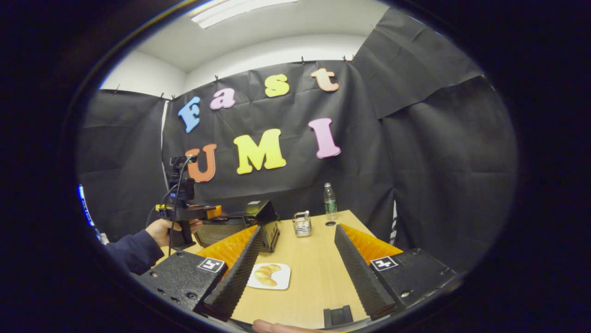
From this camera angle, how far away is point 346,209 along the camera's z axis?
3.028 ft

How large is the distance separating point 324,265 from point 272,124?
100.6 cm

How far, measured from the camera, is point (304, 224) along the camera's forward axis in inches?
23.84

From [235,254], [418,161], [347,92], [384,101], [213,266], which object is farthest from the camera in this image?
[347,92]

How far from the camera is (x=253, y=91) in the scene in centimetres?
102.7

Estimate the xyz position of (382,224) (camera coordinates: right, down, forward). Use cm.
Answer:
(63.1, 45.1, 88.6)

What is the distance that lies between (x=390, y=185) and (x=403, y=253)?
3.272ft

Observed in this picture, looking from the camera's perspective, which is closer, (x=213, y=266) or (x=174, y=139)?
(x=213, y=266)

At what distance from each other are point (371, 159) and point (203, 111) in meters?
1.43

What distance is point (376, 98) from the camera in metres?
0.82

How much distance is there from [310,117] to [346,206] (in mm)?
732

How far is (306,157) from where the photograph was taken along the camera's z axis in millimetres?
964

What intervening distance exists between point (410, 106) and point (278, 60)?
50.53 inches

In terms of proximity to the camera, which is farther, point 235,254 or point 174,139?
point 174,139

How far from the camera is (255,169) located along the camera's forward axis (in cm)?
100.1

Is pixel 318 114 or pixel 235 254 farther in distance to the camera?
pixel 318 114

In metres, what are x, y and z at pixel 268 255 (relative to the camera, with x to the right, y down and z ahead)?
(-0.109, 0.361, 0.464)

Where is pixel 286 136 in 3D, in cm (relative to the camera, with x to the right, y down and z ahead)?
(-7.3, -26.4, 100.2)

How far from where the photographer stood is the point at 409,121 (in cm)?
60.7

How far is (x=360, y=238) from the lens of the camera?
111 millimetres

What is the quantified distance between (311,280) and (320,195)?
67.6 centimetres

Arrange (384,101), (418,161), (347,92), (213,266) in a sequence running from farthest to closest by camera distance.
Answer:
1. (347,92)
2. (384,101)
3. (418,161)
4. (213,266)

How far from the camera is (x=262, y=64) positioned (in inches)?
42.71
